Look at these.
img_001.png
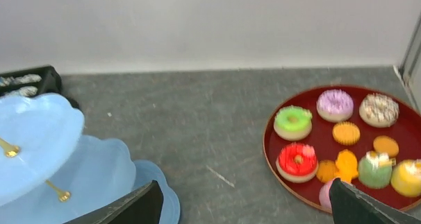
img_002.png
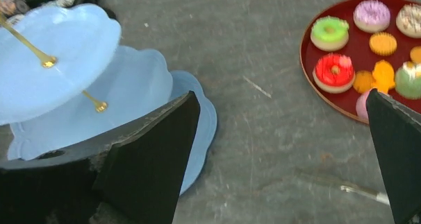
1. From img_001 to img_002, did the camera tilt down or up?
Down
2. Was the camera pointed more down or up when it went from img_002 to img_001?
Up
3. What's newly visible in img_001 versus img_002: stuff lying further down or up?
Up
